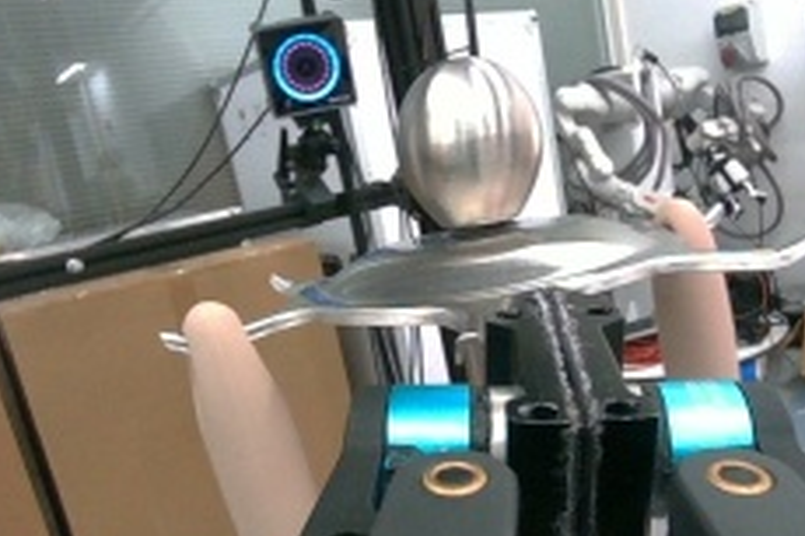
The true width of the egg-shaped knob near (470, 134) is 30 millimeters.
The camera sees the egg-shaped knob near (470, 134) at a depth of 157 millimeters.
